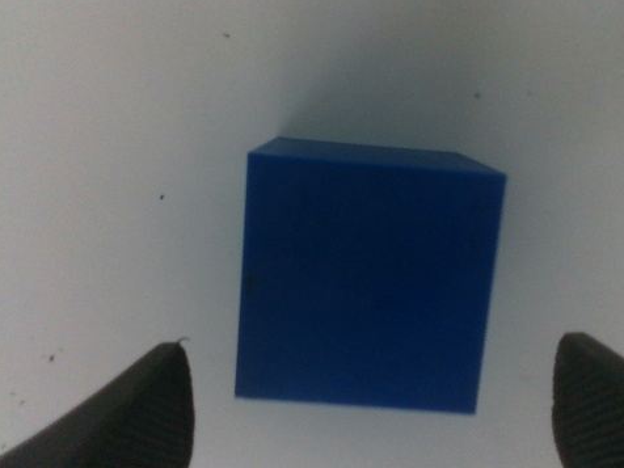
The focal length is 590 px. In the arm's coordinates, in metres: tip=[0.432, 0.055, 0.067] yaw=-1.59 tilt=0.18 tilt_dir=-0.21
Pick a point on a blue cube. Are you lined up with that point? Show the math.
Blue cube: pixel (372, 224)
Going straight down, the gripper lands at: (373, 360)
Offset right in the picture: about 0.001 m
Offset up in the picture: about 0.030 m
Picture right, in the arm's axes = (cos(yaw), sin(yaw)) = (cos(-1.59), sin(-1.59)) = (-0.019, -1.000)
Picture up, in the arm's axes = (-sin(yaw), cos(yaw)) = (1.000, -0.019)
Move = offset right * picture right + offset up * picture up = 0.001 * (-0.019, -1.000) + 0.030 * (1.000, -0.019) = (0.030, -0.002) m
Goal = tip + move = (0.432, 0.055) + (0.030, -0.002) = (0.462, 0.053) m
Length of the move = sqrt(0.030^2 + (-0.002)^2) = 0.030 m
Lined up (within 0.02 m)? 0.030 >= 0.02, so no
